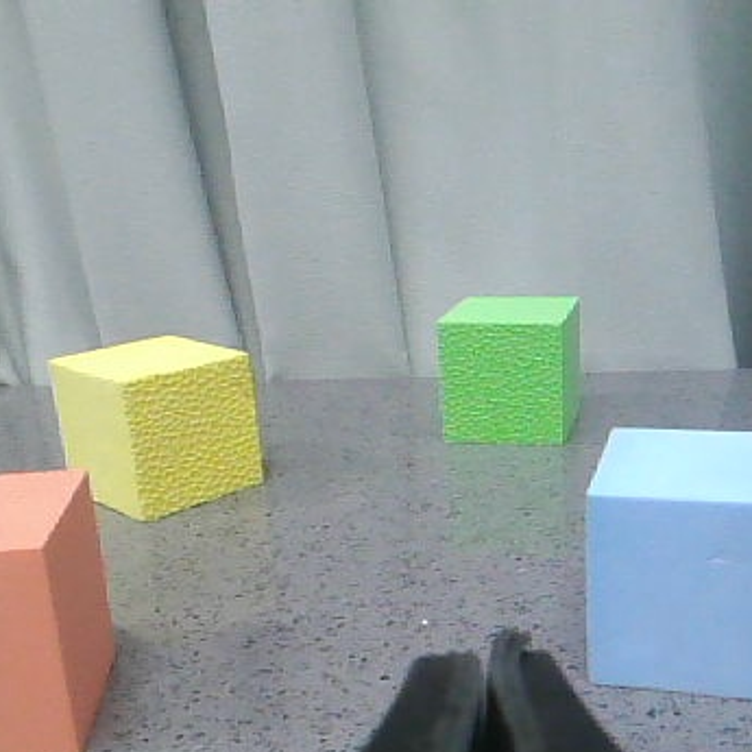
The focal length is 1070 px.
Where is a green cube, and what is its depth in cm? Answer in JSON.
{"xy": [511, 349], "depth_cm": 50.4}
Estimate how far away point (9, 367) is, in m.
0.672
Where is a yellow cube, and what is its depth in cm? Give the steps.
Location: (158, 413)
Edge pixels: (64, 446), (256, 408)
Size in pixels = √((256 − 64)² + (446 − 408)²) = 196 px
Physical size ≈ 8.5 cm
Distance from the camera = focal length × physical size ÷ size in pixels = 1070 × 8.5 ÷ 196 = 46.4 cm
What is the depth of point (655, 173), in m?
0.604
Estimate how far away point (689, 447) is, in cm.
32.4
